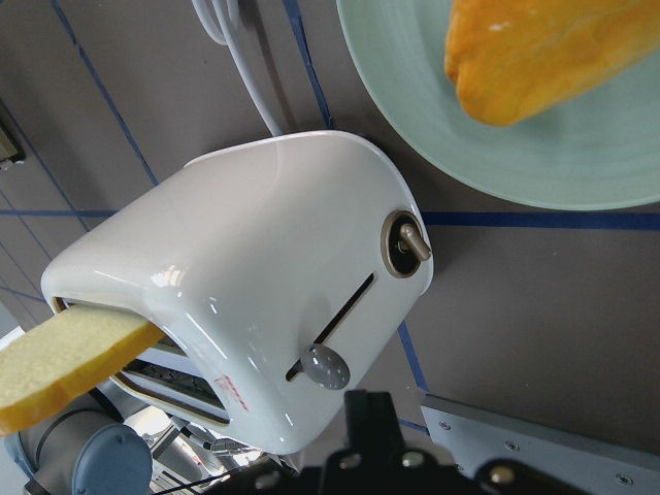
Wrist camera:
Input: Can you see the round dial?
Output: yep
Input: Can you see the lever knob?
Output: yep
